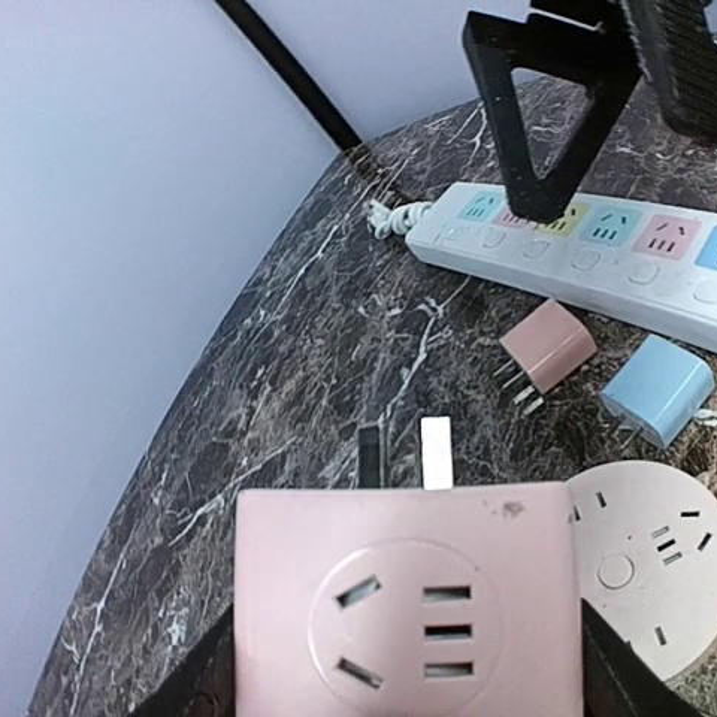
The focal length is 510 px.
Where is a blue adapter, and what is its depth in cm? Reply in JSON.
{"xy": [657, 392], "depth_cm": 22.1}
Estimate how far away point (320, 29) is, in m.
0.700
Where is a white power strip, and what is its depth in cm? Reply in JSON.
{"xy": [608, 254], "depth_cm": 28.5}
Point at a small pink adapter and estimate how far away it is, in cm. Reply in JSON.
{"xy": [545, 345], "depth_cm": 27.8}
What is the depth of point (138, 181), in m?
0.597
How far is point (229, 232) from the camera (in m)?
0.706
